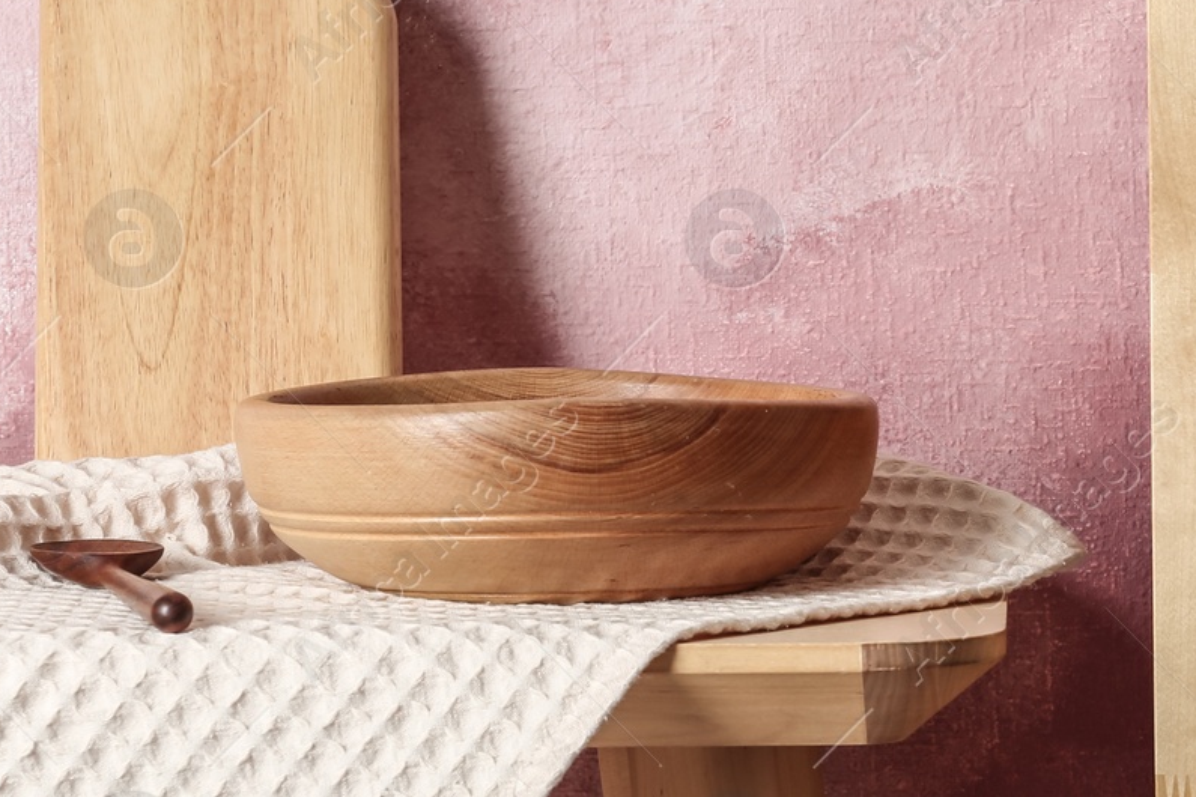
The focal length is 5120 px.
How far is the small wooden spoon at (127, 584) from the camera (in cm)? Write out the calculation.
Opposite edges: (33, 544), (189, 626)
True size parallel to the image plane ≈ 7.9 cm
Size in the image = √((189 − 33)² + (626 − 544)²) = 176 px
Distance = focal length × true size / size in the image = 5120 × 7.9 / 176 = 229.8 cm
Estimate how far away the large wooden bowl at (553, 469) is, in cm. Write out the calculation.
Opposite edges: (245, 481), (872, 481)
True size parallel to the image plane ≈ 27.2 cm
Size in the image = 872 − 245 = 627 px
Distance = focal length × true size / size in the image = 5120 × 27.2 / 627 = 222.1 cm
